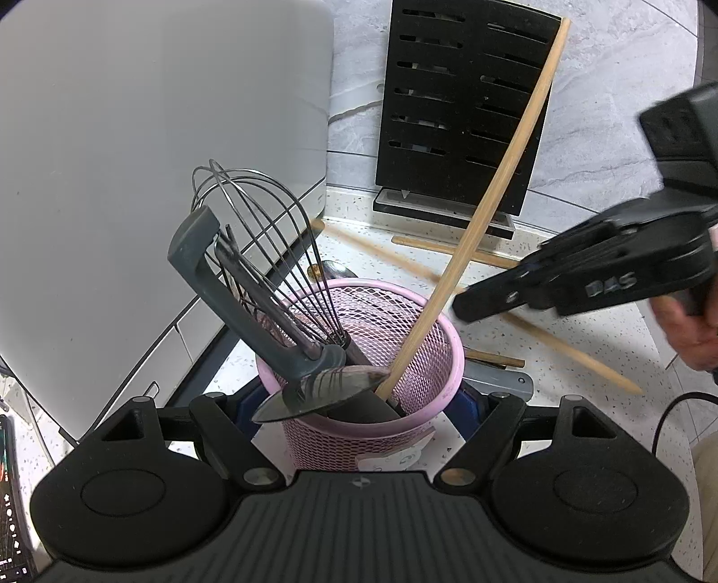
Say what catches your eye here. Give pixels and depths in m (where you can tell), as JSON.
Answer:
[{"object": "spoon", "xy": [332, 386]}, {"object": "long wooden stick", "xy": [494, 189]}, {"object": "pink mesh cup", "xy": [382, 323]}, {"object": "chopstick", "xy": [584, 359], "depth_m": 0.263}, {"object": "wire whisk", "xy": [269, 251]}]

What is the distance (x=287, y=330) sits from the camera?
10.9cm

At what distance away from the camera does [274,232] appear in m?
0.294

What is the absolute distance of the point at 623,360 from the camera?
261 mm

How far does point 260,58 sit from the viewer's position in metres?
0.185

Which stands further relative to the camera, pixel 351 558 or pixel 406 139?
pixel 406 139

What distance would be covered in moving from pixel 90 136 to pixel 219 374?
0.189 metres

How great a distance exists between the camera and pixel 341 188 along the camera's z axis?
0.415m

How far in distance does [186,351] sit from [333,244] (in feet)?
0.738

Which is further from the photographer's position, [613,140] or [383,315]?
[613,140]

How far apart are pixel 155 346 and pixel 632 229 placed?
0.853ft

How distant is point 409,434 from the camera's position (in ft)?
0.371

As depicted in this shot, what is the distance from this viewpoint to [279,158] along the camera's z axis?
26.3 centimetres

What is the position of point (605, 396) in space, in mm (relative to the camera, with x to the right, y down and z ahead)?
(222, 89, 228)

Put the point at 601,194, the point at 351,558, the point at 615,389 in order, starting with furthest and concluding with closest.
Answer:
the point at 601,194, the point at 615,389, the point at 351,558

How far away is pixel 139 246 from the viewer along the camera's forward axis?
0.141 m

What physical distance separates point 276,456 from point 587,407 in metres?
0.179

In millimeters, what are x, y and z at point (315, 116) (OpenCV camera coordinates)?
(-42, -188, 311)
